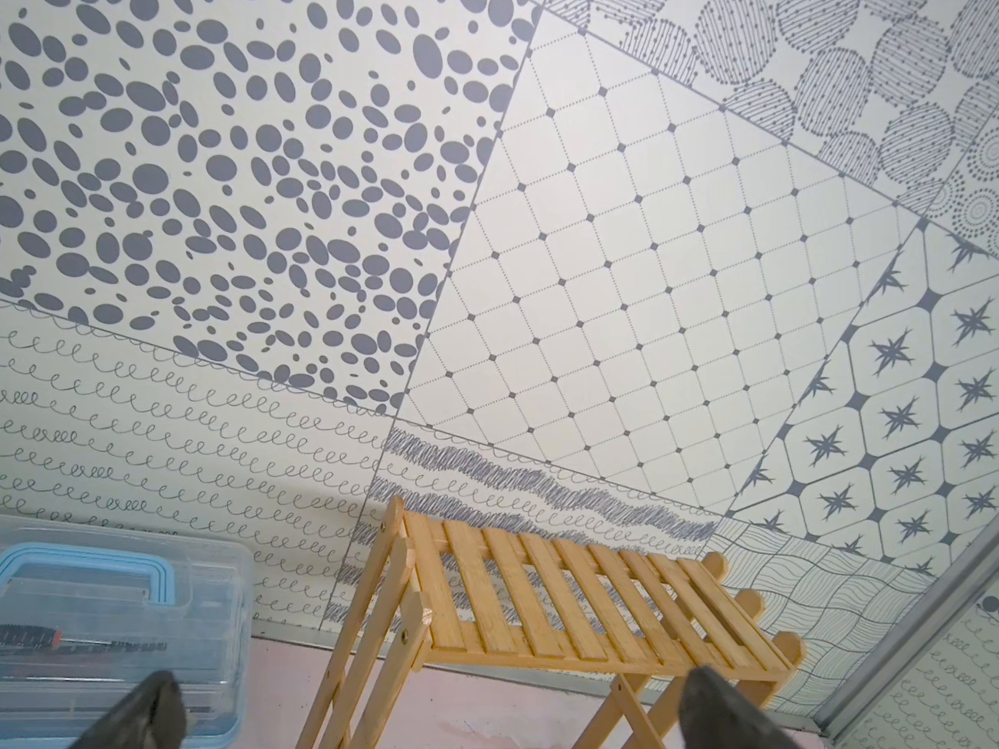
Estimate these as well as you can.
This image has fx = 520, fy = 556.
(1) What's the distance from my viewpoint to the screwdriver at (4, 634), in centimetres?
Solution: Roughly 37.1 centimetres.
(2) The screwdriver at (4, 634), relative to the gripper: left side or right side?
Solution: The answer is left.
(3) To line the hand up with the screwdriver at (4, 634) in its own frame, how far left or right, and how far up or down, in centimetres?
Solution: Move the gripper 30.8 centimetres left and 21.7 centimetres down.
